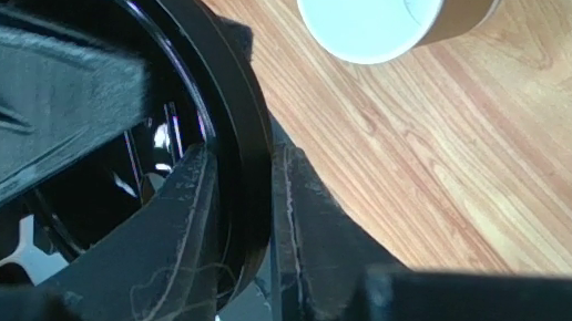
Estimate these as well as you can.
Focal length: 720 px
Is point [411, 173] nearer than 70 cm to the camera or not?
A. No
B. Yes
B. Yes
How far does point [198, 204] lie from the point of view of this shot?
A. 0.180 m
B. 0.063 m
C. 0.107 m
C. 0.107 m
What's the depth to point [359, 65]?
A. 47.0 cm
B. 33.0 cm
A. 47.0 cm
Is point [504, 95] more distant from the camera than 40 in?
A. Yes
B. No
B. No
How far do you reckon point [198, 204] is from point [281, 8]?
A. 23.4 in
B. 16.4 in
B. 16.4 in
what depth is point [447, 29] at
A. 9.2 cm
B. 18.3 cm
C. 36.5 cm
C. 36.5 cm
